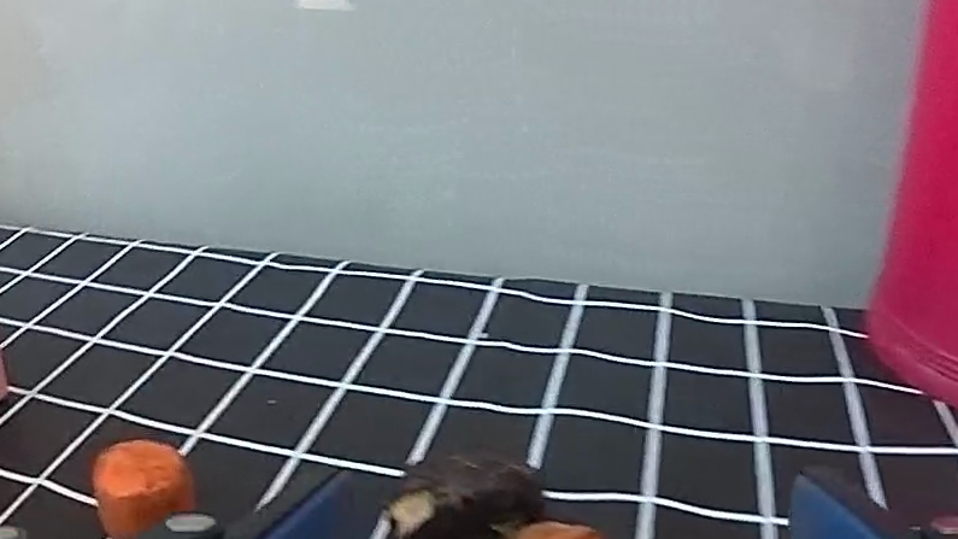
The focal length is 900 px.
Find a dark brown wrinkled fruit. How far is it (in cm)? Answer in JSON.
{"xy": [453, 507], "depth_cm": 22.7}
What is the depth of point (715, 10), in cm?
40.9
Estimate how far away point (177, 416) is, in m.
0.30
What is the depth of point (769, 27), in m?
0.41
